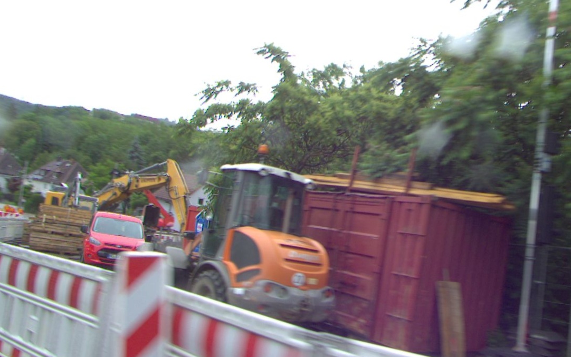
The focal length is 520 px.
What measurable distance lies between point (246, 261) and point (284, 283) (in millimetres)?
663

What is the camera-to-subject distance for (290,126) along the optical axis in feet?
54.1

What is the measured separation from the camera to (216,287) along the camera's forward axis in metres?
7.73

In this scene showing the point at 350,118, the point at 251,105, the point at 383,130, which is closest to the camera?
the point at 383,130

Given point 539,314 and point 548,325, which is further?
point 539,314

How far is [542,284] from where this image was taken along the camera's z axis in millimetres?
8365

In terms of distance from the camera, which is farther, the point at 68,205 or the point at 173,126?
the point at 68,205

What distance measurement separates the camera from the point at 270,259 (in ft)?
24.4

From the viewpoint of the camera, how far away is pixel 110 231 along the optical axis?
61.9 feet

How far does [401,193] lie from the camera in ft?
28.0

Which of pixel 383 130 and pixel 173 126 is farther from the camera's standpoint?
pixel 173 126

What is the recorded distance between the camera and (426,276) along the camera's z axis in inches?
289

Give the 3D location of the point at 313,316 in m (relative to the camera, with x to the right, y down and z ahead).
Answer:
(0.41, 1.99, 7.69)

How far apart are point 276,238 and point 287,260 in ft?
1.24

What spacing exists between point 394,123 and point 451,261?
14.0 feet

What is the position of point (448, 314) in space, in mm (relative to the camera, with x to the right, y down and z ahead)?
(2384, 1911, 7287)

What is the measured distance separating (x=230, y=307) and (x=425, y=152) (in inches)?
158

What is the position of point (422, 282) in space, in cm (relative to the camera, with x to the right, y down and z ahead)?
(199, 145, 731)

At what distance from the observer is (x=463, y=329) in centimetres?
744

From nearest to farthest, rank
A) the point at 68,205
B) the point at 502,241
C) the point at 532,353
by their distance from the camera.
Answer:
the point at 532,353 < the point at 502,241 < the point at 68,205

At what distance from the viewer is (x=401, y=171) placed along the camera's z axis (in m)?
9.39

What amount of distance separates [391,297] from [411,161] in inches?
89.0

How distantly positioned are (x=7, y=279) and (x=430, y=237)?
5136 millimetres
